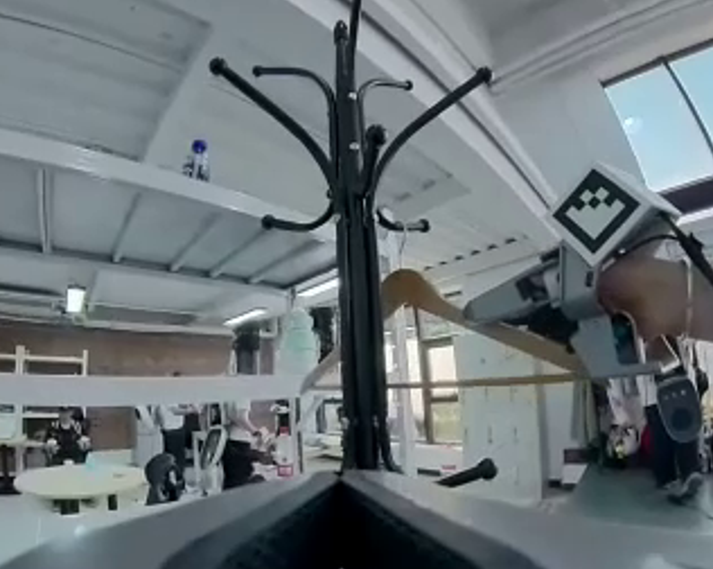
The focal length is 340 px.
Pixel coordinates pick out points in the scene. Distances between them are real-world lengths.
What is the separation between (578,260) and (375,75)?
1.302 meters

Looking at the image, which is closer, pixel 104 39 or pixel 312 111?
pixel 104 39

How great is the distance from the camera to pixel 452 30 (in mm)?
3194

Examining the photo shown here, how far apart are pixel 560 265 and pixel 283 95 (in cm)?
175.0

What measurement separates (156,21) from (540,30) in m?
4.343

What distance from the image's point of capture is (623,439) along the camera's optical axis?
99.19 inches

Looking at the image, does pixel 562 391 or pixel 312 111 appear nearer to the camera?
pixel 312 111

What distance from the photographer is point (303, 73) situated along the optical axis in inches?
19.64

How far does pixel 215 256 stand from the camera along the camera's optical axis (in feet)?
3.432

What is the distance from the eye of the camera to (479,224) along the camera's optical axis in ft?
10.809

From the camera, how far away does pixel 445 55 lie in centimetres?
154.5

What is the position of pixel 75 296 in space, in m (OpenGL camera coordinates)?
(-2.923, -0.107, -2.903)

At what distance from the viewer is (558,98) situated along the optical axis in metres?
3.466

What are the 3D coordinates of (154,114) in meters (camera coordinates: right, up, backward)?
(-1.052, 0.917, -1.528)

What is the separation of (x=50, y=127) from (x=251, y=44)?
4.463 feet

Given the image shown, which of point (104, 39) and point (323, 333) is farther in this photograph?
point (104, 39)

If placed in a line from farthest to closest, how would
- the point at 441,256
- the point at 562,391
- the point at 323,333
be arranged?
the point at 441,256 → the point at 562,391 → the point at 323,333

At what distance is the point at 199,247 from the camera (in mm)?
971

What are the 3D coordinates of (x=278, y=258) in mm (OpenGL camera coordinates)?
(-263, 89, -1131)

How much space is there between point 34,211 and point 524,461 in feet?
13.036

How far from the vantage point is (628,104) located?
305.1 centimetres

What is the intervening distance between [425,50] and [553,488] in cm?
391.2

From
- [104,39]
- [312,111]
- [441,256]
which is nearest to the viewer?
[104,39]
